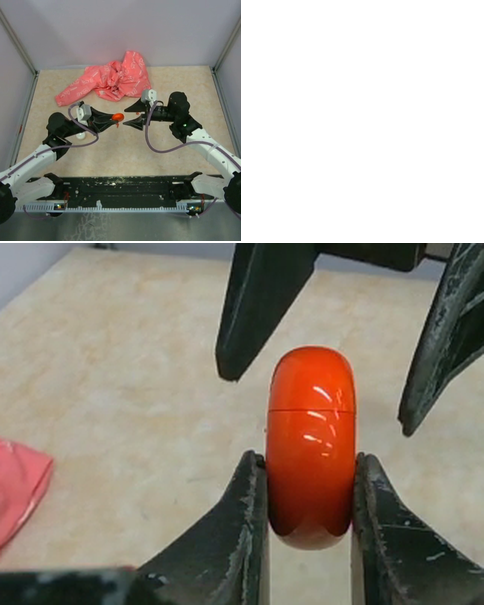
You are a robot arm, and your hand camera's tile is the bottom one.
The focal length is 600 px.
The length of the charging case at 308,436 is about 4 centimeters.
The breadth of the charging case at 308,436 is about 2 centimeters.
The distance from the camera to the charging case at 308,436 is 12 centimeters.
